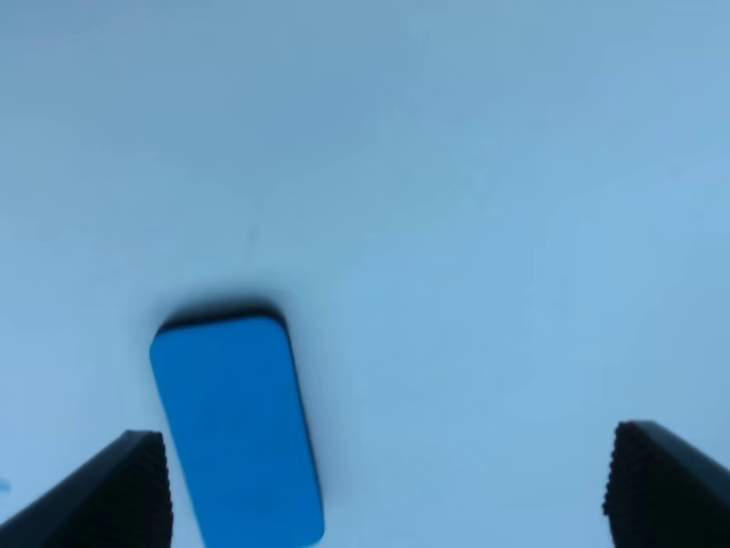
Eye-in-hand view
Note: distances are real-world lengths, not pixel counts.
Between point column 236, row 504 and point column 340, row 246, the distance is 107 millimetres.
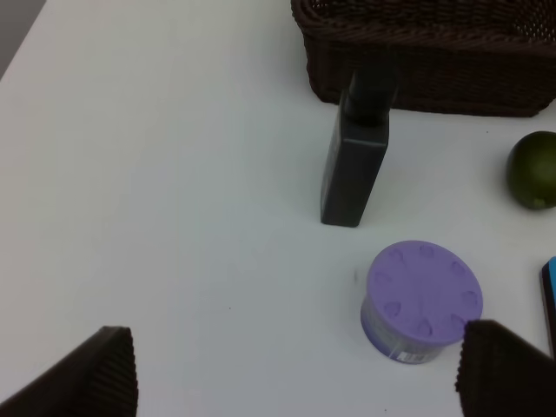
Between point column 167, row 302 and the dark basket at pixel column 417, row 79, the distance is 296 millimetres.
